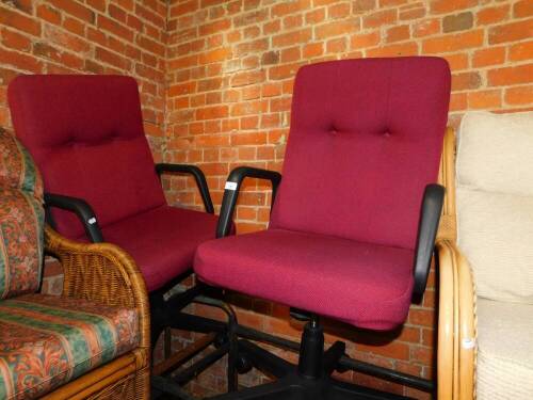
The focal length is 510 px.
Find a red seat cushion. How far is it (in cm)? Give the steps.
Pixel: (313, 274)
Edges: (196, 253), (409, 291)
Size in the image = sqrt((409 - 196)^2 + (291 - 253)^2) = 216 px
True size ≈ 46.3 cm
Depth = focal length * true size / size in the image = 510 * 46.3 / 216 = 109.3 cm
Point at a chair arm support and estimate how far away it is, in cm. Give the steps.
Pixel: (101, 276)
Edges: (45, 232), (149, 315)
Size in the image = sqrt((149 - 45)^2 + (315 - 232)^2) = 133 px
True size ≈ 32.2 cm
Depth = focal length * true size / size in the image = 510 * 32.2 / 133 = 123.5 cm
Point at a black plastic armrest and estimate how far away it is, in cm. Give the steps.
Pixel: (426, 236)
Edges: (417, 299), (435, 184)
Size in the image = sqrt((435 - 417)^2 + (299 - 184)^2) = 116 px
True size ≈ 23.7 cm
Depth = focal length * true size / size in the image = 510 * 23.7 / 116 = 104.2 cm
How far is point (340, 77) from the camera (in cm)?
149.1
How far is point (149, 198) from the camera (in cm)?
178.0
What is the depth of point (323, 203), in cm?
145.8
